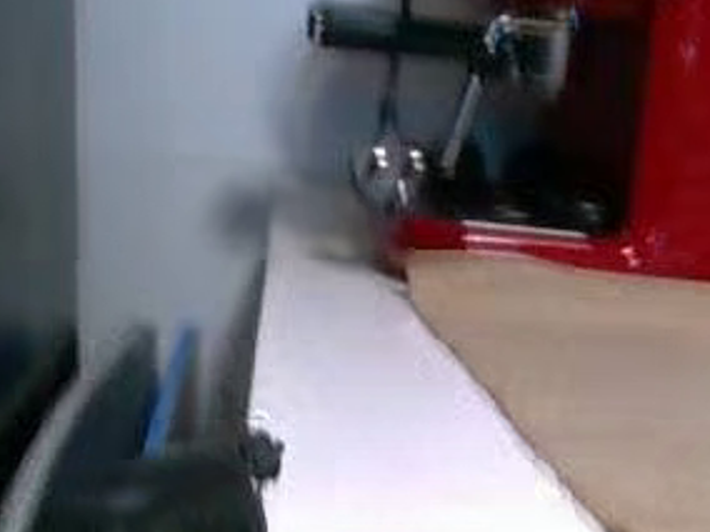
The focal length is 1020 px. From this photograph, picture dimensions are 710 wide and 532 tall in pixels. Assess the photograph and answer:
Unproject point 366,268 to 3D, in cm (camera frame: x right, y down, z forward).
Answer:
(0.9, 0.3, 67.5)

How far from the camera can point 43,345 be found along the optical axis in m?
0.63

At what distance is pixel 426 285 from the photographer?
57.4 cm

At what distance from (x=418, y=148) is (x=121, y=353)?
24.7 cm

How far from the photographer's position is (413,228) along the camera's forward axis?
0.62 m

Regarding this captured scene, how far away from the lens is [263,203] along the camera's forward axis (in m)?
0.82

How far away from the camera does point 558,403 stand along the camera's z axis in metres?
0.39

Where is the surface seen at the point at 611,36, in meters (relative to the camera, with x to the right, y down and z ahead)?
(0.160, -0.142, 0.633)

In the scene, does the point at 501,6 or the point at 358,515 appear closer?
the point at 358,515

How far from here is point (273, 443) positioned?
31.3 centimetres

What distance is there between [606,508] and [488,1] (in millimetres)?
448

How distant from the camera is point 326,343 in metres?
0.47

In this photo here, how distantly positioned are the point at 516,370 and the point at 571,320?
0.14m

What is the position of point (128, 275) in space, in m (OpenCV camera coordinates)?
(-0.170, 0.010, 0.818)

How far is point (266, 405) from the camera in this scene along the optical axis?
14.47 inches

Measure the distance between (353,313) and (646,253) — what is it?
192 mm

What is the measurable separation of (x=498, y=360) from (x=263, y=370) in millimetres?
104

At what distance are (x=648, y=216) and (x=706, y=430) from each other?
25.8cm

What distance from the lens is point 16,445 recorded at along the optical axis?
0.56 metres
